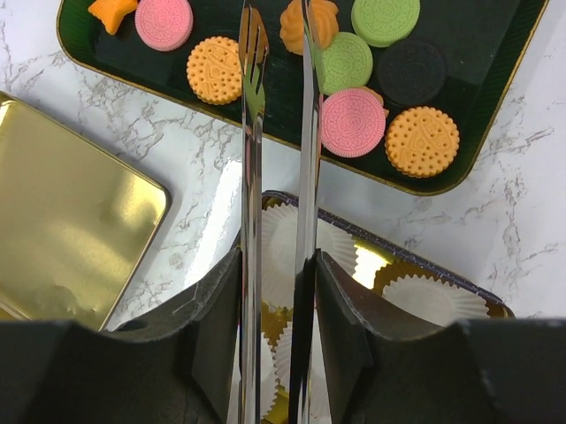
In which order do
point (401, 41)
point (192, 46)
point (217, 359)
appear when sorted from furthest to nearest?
point (192, 46)
point (401, 41)
point (217, 359)

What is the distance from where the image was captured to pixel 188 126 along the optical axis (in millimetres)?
270

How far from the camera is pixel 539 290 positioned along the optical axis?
242 millimetres

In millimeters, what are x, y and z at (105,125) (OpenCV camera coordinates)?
(-143, -71, 280)

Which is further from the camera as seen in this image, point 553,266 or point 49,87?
point 49,87

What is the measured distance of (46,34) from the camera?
282 mm

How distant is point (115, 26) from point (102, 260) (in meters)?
0.184

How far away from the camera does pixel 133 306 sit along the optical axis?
0.941ft

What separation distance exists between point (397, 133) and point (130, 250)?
8.80 inches

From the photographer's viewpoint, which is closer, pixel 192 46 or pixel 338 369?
pixel 338 369

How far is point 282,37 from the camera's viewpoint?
0.797 ft

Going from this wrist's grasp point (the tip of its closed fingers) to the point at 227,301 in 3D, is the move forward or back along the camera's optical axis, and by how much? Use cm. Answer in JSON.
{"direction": "back", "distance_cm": 4.2}

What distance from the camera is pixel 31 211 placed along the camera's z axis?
29.1 centimetres

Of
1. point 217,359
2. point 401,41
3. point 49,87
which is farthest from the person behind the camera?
point 49,87

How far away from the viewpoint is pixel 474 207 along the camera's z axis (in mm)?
245

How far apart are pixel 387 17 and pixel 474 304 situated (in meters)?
0.197

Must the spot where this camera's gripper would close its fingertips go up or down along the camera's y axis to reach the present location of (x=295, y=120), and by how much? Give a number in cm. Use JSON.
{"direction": "up", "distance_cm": 8.9}

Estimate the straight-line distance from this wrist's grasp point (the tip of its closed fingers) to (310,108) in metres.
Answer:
0.078

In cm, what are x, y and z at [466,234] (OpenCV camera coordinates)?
(13.3, 1.5, 24.7)

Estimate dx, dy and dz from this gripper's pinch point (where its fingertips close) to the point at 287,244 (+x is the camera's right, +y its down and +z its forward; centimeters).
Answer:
(0.7, 0.2, 10.4)

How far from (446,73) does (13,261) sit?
37.4cm

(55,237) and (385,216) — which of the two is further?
(55,237)

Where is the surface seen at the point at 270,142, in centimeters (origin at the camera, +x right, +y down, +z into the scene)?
(-0.8, -5.3, 26.2)

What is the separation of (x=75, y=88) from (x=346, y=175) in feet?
0.758

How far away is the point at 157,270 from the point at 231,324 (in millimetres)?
187

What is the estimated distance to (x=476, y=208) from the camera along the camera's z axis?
0.245 meters

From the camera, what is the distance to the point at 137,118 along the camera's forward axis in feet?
0.904
